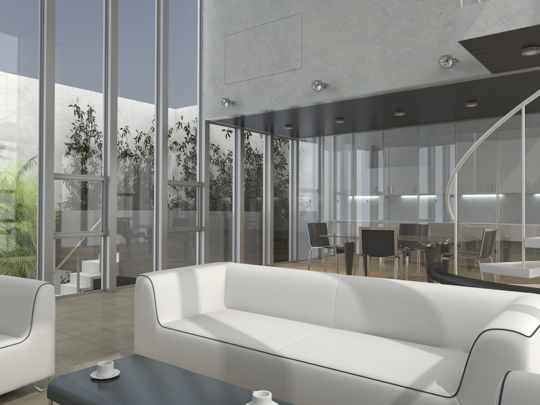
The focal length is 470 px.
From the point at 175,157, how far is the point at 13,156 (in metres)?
2.53

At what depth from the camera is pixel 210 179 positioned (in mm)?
8276

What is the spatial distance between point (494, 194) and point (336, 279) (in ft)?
18.3

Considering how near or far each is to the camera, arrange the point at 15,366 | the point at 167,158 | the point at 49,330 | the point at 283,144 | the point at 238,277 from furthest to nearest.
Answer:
the point at 283,144 > the point at 167,158 > the point at 238,277 > the point at 49,330 > the point at 15,366

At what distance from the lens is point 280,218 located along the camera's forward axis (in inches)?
390

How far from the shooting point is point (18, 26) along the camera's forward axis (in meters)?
5.70

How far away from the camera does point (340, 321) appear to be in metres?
3.16

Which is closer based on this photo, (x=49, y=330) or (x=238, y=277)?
(x=49, y=330)

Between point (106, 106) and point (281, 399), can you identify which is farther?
point (106, 106)

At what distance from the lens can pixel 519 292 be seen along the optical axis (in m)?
2.66

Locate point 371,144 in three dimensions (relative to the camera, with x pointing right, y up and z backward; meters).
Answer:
(1.97, 1.13, -9.09)

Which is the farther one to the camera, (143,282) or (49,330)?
(143,282)

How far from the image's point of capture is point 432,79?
561 centimetres

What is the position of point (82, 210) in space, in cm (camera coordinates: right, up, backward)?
(-255, -11, -635)

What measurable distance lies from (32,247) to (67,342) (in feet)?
7.19

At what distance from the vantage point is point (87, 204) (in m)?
6.42

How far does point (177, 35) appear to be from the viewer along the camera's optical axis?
7.69 m

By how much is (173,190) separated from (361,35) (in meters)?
3.72

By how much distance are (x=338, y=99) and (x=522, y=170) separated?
3.66 metres

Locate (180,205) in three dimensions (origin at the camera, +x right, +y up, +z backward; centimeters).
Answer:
(-148, -6, -772)

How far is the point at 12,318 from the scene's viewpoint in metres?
2.99

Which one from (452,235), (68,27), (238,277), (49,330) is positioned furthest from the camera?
(452,235)

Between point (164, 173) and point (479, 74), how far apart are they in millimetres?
4614
